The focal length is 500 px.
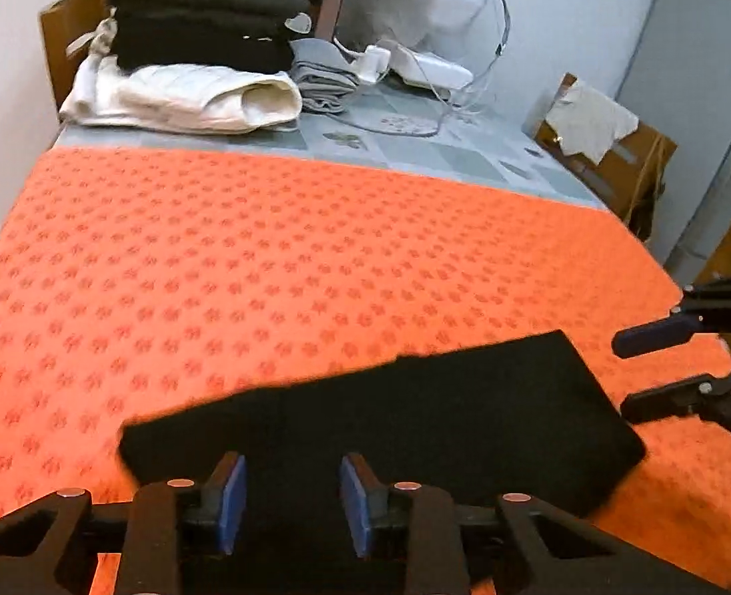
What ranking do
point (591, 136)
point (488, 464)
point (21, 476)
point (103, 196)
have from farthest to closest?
point (591, 136) > point (103, 196) > point (488, 464) > point (21, 476)

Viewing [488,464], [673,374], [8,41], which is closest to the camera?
[488,464]

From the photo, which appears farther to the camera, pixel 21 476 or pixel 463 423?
pixel 463 423

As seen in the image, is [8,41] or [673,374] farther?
[8,41]

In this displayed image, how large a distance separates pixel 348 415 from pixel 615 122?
1.296 metres

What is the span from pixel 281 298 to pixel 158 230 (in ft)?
0.395

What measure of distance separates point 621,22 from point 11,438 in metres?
1.744

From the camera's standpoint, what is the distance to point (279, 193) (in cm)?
47.0

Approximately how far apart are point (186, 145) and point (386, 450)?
418mm

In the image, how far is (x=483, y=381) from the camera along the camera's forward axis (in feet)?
0.998

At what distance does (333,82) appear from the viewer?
0.662 metres

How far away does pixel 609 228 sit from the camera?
26.84 inches

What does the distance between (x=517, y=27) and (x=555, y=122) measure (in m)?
0.295

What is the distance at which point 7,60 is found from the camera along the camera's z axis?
35.03 inches

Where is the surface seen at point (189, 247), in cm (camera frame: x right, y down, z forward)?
(-13.5, -4.0, 36.9)

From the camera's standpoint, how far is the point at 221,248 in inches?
14.90

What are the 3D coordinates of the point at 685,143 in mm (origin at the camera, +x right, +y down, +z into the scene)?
(957, -469, 1212)

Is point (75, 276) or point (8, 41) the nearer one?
point (75, 276)

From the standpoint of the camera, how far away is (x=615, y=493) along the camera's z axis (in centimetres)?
30.2

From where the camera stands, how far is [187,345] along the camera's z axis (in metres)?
0.294

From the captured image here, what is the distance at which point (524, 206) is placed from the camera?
0.627 metres

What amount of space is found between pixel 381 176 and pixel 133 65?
0.333 meters

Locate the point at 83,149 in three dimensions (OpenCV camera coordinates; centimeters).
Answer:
(-28.9, -16.4, 45.2)
